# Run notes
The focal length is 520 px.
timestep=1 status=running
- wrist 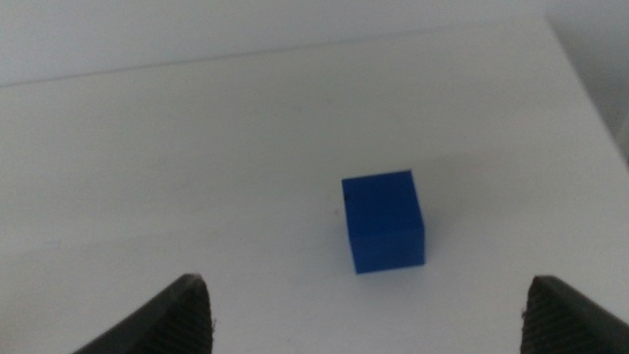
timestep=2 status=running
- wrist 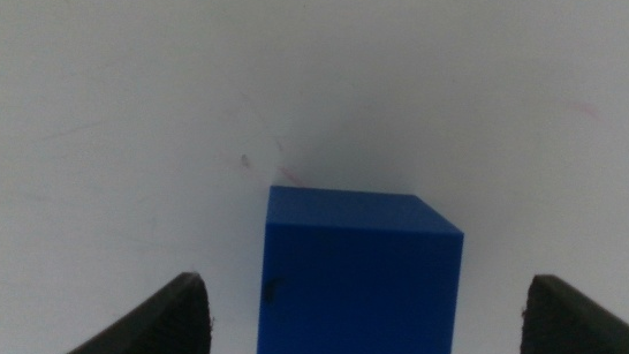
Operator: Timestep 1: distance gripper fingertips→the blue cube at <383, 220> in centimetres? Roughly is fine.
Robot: approximately 22 centimeters
